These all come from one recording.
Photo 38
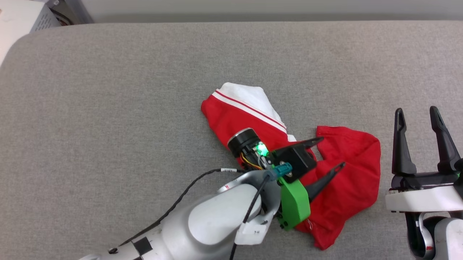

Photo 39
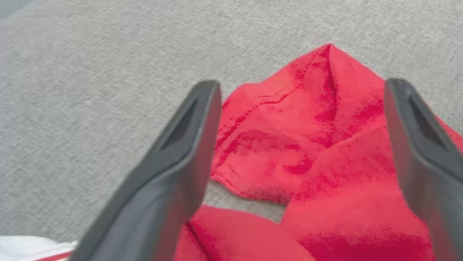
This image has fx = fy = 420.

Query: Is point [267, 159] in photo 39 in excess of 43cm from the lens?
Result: No
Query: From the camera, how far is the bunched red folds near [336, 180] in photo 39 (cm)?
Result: 18.5cm
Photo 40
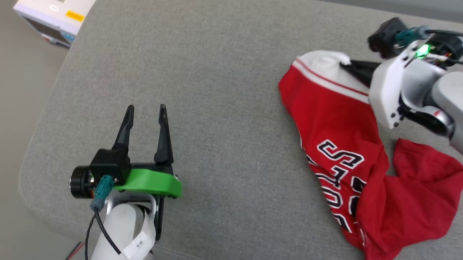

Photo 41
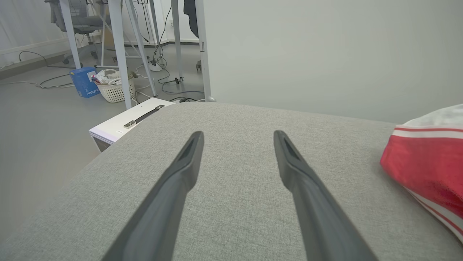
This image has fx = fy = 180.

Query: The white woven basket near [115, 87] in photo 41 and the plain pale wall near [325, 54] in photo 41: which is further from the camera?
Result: The white woven basket
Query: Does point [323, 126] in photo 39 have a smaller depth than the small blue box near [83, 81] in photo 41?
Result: Yes
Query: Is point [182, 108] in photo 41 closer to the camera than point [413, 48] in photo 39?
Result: No
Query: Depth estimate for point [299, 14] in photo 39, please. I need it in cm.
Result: 31.3cm
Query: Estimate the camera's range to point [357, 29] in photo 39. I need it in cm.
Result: 29.5cm
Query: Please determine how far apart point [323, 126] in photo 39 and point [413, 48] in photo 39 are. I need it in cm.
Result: 11.4cm
